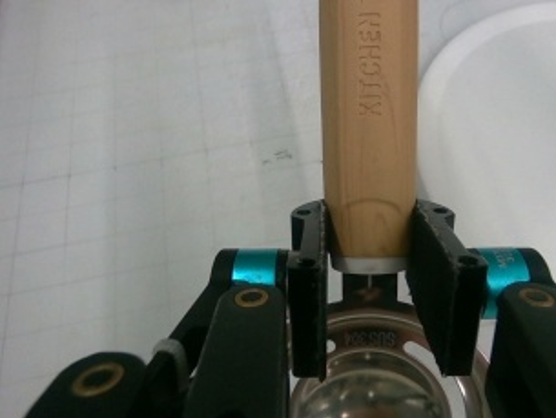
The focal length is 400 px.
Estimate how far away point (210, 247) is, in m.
0.190
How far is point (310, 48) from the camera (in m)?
0.242
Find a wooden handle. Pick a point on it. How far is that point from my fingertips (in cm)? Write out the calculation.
Where the fingertips would meet: pixel (359, 241), depth ≈ 11.2 cm
Wooden handle: pixel (369, 33), depth ≈ 9.0 cm
Ahead = object depth − fingertip depth = 9.0 − 11.2 = -2.2 cm
Right of the fingertips ≈ 0.1 cm
Down from the fingertips ≈ -4.9 cm
Total distance = √(ahead² + right² + down²) = √((-2.2)² + 0.1² + (-4.9)²) = 5.4 cm
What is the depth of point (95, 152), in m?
0.213
